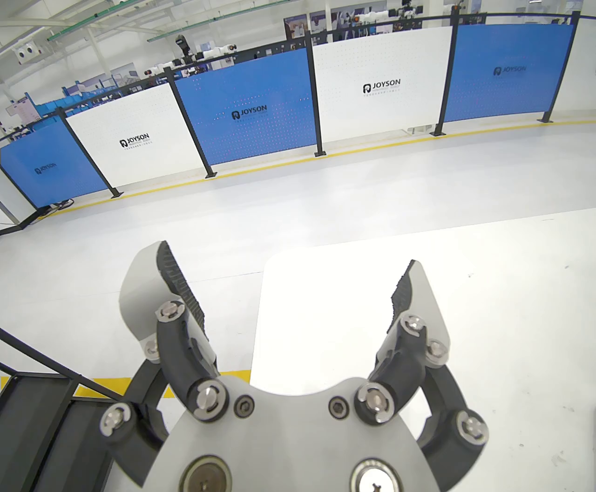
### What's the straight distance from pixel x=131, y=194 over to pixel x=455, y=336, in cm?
I'd say 359.0 cm.

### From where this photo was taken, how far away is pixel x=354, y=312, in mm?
Roughly 371 mm from the viewpoint.

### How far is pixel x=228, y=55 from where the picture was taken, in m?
Around 2.165 m.

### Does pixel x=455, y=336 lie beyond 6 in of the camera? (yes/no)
Yes.

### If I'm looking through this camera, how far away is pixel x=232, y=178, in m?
Maybe 2.630 m.

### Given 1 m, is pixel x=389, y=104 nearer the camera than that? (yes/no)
No.

